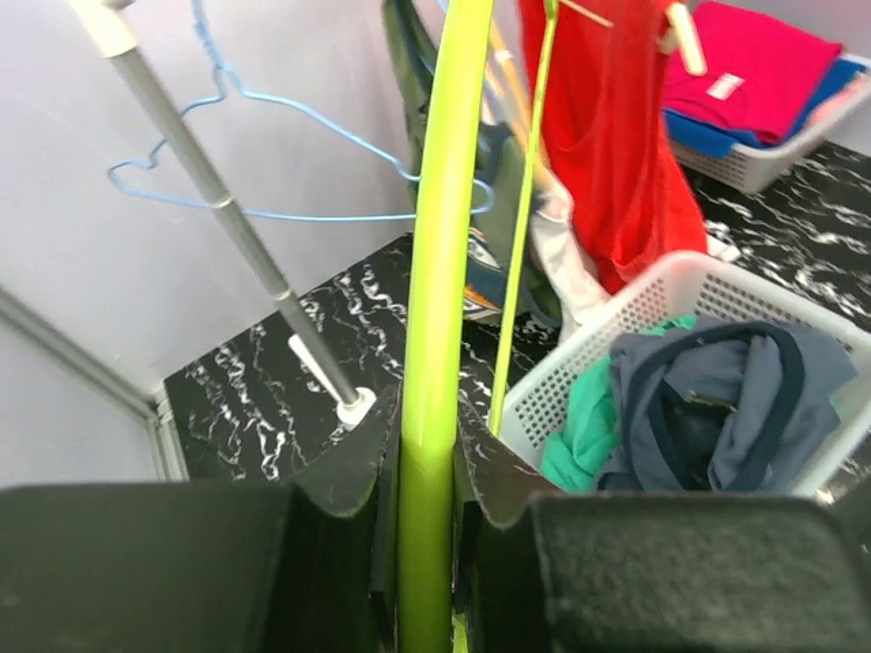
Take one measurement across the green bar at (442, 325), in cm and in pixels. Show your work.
Real size ≈ 1.0 cm
Edge pixels: (409, 323), (460, 327)
Size in the image = √((460 − 409)² + (327 − 323)²) = 51 px
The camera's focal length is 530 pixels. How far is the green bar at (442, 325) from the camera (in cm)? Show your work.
Depth = focal length × real size / size in the image = 530 × 1.0 / 51 = 10.4 cm
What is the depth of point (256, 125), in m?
0.707
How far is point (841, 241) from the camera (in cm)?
71.7
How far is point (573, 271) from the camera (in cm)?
57.9
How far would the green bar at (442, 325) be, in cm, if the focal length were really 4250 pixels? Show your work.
Depth = focal length × real size / size in the image = 4250 × 1.0 / 51 = 83.3 cm
